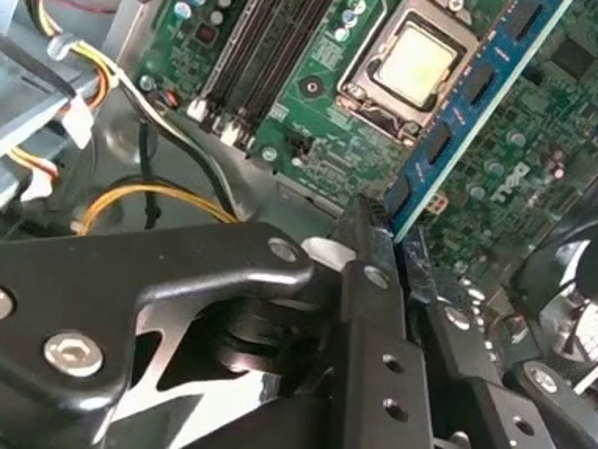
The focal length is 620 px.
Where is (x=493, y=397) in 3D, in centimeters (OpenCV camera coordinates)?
(3.1, 2.7, 9.5)

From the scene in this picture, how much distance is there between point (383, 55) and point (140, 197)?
0.524 feet

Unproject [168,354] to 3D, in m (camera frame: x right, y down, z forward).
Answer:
(-0.021, 0.021, 0.100)

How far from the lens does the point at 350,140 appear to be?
341 millimetres

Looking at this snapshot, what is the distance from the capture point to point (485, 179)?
13.59 inches

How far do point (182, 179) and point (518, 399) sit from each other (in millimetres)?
290

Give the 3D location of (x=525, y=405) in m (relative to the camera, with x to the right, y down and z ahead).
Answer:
(0.036, 0.029, 0.096)

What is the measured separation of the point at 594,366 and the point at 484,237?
14.2cm

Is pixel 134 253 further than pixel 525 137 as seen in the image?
No

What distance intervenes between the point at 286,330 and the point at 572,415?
54 mm

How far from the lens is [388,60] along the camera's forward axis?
1.035ft

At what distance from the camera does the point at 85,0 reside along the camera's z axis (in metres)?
0.33

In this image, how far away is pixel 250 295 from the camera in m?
0.11

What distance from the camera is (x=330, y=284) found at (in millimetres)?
122

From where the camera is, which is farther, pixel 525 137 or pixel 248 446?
pixel 525 137

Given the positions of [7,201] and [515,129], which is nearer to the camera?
[7,201]

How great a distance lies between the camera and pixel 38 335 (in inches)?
2.97

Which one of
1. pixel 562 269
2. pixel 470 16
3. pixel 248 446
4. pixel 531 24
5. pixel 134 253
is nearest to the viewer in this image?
pixel 248 446

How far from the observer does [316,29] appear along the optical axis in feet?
1.02

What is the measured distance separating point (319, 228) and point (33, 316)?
289 mm

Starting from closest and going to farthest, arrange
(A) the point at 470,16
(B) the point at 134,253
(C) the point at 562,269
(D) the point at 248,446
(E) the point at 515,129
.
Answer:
(D) the point at 248,446 → (B) the point at 134,253 → (C) the point at 562,269 → (A) the point at 470,16 → (E) the point at 515,129

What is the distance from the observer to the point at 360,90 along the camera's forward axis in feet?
1.07

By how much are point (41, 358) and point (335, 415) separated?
0.04 m
